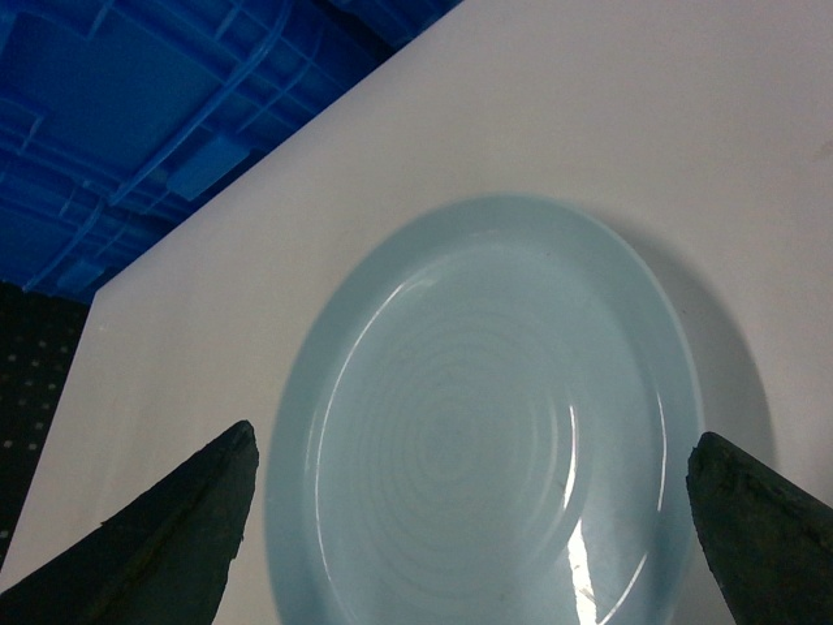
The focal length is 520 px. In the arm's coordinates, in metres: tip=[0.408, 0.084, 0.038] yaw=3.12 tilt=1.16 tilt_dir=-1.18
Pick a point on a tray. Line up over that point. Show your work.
Tray: pixel (484, 417)
Going straight down, the gripper lands at: (626, 492)
Error right in the picture: about -0.047 m
Error up in the picture: about 0.031 m
Picture right, in the arm's axes = (cos(yaw), sin(yaw)) = (cos(3.12), sin(3.12)) = (-1.000, 0.022)
Picture up, in the arm's axes = (-sin(yaw), cos(yaw)) = (-0.022, -1.000)
Move = error right * picture right + error up * picture up = -0.047 * (-1.000, 0.022) + 0.031 * (-0.022, -1.000) = (0.046, -0.032) m
New position = tip + move = (0.408, 0.084) + (0.046, -0.032) = (0.454, 0.052) m
Distance to move = sqrt(0.046^2 + (-0.032)^2) = 0.056 m
Lined up to begin with (within 0.02 m)? 0.056 >= 0.02, so no
